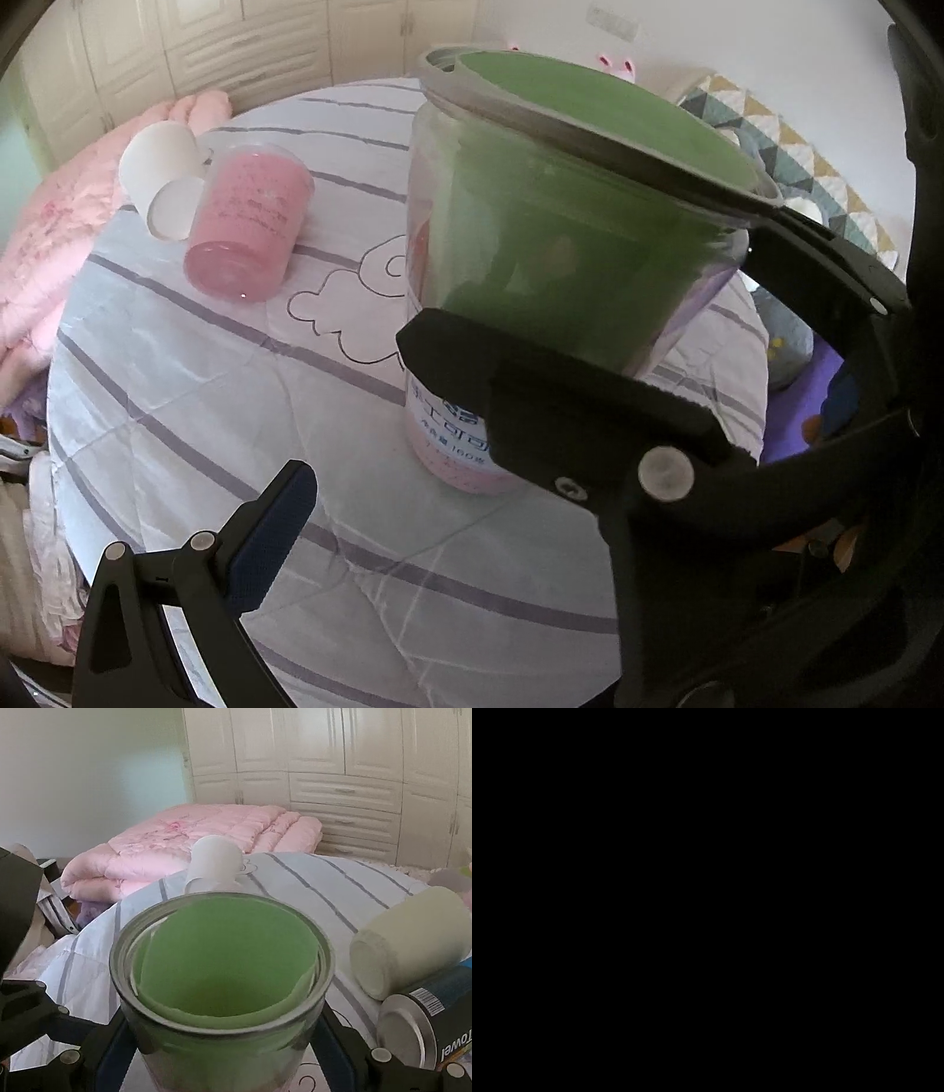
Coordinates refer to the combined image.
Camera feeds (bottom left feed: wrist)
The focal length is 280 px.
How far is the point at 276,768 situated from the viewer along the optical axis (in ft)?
5.981

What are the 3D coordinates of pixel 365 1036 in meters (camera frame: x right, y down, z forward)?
(0.096, 0.096, 0.172)

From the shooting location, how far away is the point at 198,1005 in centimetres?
11.9

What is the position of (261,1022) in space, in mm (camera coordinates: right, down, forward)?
(7, 30, 66)

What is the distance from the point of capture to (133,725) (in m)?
2.468

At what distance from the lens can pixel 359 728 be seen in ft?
4.714

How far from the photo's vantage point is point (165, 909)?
0.333 feet

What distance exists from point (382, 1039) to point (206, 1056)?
0.146 metres

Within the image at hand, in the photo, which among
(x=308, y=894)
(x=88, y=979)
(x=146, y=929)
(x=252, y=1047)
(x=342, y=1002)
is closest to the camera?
(x=252, y=1047)

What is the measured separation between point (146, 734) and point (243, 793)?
5.258 ft

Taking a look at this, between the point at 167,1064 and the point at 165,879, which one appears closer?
the point at 167,1064

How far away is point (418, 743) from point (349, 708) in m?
0.478

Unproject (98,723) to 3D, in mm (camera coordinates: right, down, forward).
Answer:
(-1291, -1773, 2131)

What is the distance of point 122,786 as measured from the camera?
8.385ft

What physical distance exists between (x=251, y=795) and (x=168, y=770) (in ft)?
5.107

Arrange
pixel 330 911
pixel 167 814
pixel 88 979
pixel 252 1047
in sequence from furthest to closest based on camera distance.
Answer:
pixel 167 814
pixel 330 911
pixel 88 979
pixel 252 1047

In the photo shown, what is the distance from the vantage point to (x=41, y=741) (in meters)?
1.687

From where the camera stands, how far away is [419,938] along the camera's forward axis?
0.584 feet

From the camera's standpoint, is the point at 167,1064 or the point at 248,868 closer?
the point at 167,1064

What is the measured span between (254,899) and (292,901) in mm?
244

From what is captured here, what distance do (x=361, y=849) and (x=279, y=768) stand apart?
795 millimetres

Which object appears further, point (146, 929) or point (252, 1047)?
point (146, 929)

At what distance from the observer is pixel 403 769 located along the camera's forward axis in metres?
1.429
